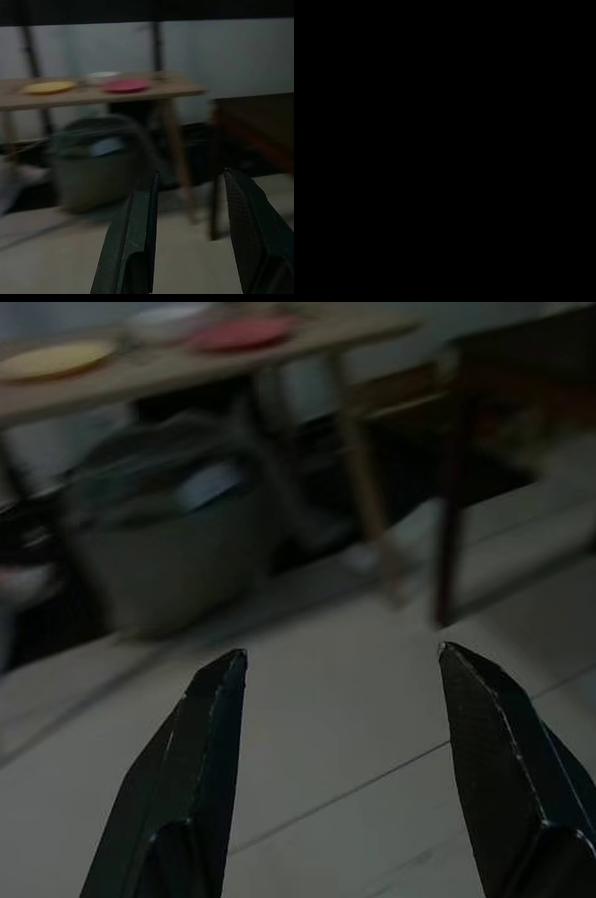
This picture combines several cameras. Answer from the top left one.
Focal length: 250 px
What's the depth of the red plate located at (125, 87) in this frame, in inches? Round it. 39 inches
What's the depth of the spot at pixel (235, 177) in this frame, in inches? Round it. 4 inches
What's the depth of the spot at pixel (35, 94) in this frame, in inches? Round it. 40 inches
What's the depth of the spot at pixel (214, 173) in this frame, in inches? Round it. 38 inches
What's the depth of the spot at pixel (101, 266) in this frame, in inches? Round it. 3 inches
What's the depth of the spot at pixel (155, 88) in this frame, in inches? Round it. 39 inches
